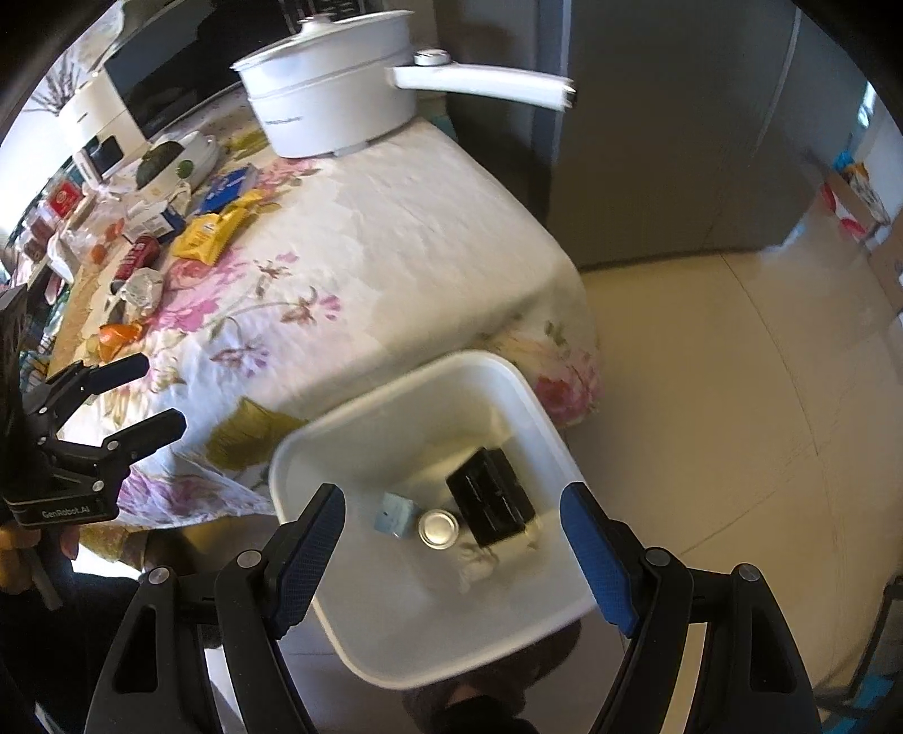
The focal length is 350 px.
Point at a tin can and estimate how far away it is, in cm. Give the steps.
Location: (437, 528)
Edge pixels: (417, 529), (459, 529)
Size in the image = 459 - 417 = 42 px
Actual size ≈ 5.0 cm
Depth = focal length * actual size / size in the image = 350 * 5.0 / 42 = 41.7 cm
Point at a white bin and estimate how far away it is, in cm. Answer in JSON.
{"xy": [530, 407], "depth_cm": 25.7}
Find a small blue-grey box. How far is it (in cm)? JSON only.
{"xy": [394, 514], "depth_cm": 37.0}
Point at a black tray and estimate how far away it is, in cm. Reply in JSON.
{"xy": [491, 497], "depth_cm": 39.7}
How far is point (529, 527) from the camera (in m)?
0.447
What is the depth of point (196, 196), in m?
0.364
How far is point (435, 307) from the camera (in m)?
0.236
